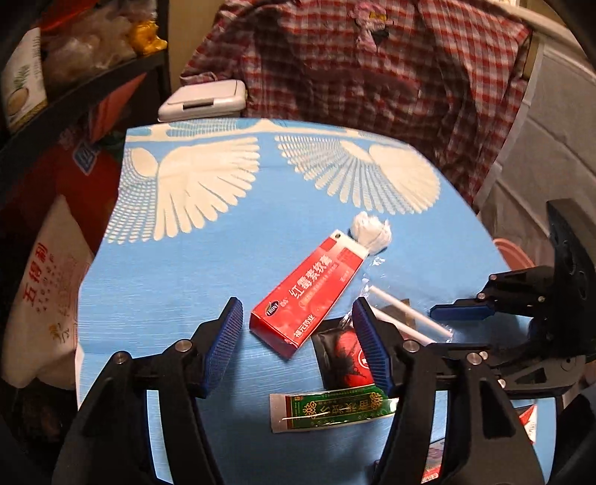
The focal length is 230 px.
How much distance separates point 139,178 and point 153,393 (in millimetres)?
233

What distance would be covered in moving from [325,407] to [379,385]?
76 mm

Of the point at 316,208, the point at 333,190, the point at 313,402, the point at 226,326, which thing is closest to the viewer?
the point at 226,326

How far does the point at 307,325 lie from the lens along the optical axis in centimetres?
12.3

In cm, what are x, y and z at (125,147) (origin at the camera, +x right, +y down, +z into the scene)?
(-22.5, -12.4, 21.5)

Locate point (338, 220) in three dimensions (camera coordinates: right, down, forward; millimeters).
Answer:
(41, -24, 235)

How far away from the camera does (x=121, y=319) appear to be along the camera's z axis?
0.413 ft

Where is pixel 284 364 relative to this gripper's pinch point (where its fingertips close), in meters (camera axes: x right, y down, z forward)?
(-0.009, 0.046, 0.007)

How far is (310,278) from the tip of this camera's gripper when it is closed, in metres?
0.02

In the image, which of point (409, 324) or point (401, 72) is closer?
point (409, 324)

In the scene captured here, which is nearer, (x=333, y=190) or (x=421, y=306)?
(x=421, y=306)

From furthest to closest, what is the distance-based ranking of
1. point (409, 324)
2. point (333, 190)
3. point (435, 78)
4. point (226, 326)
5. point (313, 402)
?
point (435, 78) > point (333, 190) > point (409, 324) > point (313, 402) > point (226, 326)

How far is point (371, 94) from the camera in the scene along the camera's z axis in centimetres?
49.1

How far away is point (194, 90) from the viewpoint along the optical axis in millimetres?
425

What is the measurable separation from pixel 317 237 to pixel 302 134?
0.18m

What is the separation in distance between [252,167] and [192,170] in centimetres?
7.3

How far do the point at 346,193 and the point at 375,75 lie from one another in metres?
0.43

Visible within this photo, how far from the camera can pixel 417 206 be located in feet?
0.89

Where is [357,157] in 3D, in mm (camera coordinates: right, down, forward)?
(85, -124, 310)

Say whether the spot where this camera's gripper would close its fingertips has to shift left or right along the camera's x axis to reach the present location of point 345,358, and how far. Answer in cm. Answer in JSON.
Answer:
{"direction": "right", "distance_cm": 3.3}

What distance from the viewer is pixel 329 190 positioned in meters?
0.26

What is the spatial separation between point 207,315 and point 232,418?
7.5cm

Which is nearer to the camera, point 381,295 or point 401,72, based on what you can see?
point 381,295

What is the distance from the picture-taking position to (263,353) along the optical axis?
140mm

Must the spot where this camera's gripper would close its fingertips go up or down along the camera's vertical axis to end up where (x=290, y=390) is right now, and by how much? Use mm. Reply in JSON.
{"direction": "down", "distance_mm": 61}

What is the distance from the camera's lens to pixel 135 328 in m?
0.13

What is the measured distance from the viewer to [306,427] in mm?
113
